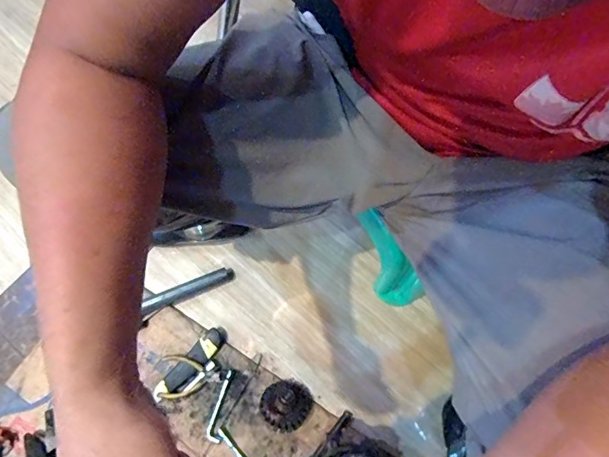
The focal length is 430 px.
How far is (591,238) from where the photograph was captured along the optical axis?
0.368m

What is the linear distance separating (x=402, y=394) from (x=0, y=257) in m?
0.813

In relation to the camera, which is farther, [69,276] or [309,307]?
[309,307]

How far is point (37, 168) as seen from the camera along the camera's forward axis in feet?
0.877

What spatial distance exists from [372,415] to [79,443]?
60.8cm

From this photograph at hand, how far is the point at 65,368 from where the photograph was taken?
23.7 cm

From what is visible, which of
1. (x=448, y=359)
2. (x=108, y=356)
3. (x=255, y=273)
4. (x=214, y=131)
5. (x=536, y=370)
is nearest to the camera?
(x=108, y=356)

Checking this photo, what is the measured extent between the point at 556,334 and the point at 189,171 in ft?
1.108

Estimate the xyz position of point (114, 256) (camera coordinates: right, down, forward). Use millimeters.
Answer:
(-121, 18, 272)

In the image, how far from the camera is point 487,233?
422 millimetres

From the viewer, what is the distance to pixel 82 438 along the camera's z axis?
8.93 inches

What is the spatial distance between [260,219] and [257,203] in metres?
0.020

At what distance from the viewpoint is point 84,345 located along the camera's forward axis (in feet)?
0.808

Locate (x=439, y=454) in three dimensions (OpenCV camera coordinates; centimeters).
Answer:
(22.8, 38.1, 71.9)

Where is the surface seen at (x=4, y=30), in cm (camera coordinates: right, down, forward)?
(-73.0, -48.3, 104.0)

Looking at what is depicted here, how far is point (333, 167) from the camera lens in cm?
48.6

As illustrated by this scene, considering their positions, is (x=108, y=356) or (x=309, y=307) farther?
(x=309, y=307)

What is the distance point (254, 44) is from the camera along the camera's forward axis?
43.0cm

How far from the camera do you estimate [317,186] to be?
1.591ft

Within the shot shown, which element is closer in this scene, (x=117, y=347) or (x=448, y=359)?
(x=117, y=347)

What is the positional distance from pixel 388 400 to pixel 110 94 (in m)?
0.673

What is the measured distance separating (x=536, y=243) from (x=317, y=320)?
467 millimetres

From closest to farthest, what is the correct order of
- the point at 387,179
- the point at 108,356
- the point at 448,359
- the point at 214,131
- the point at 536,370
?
the point at 108,356, the point at 536,370, the point at 214,131, the point at 387,179, the point at 448,359
